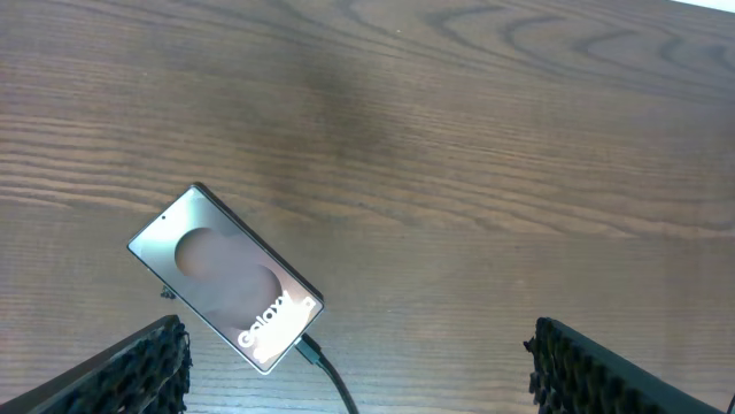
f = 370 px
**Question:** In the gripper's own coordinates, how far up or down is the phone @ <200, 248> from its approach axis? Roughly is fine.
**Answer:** Move 106 millimeters down.

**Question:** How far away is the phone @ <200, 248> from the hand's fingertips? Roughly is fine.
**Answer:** My estimate: 278 millimeters.

